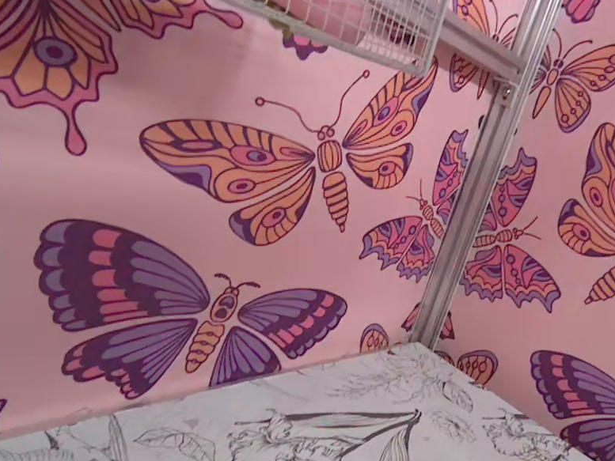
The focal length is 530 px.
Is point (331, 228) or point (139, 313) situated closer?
point (139, 313)

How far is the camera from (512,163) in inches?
30.35

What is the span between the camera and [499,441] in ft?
1.947

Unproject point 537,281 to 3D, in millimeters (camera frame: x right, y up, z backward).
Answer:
(336, -69, -733)

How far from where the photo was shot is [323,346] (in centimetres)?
70.6

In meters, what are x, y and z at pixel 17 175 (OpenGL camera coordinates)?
(-0.196, 0.033, -0.413)

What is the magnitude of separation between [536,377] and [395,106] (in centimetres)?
41.8

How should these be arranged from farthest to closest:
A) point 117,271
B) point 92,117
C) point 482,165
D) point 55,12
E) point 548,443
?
1. point 482,165
2. point 548,443
3. point 117,271
4. point 92,117
5. point 55,12

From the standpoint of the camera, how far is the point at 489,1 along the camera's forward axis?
678mm

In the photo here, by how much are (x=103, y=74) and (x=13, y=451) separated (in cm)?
26.8

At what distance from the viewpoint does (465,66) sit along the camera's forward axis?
2.278ft

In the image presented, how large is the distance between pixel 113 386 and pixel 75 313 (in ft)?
0.281

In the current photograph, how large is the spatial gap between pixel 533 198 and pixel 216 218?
465mm

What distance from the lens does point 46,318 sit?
45.8 centimetres

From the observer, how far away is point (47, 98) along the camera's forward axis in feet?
1.343

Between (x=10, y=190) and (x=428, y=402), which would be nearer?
(x=10, y=190)

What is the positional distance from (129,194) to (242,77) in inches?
5.33

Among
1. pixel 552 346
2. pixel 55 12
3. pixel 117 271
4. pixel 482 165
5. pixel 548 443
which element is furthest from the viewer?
pixel 482 165

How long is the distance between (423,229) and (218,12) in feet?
1.376

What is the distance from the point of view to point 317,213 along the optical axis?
61.6 centimetres

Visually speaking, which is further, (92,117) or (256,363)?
(256,363)

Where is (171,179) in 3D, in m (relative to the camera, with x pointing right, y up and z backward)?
(-0.112, 0.039, -0.488)

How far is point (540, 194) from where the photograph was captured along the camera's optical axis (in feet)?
2.407
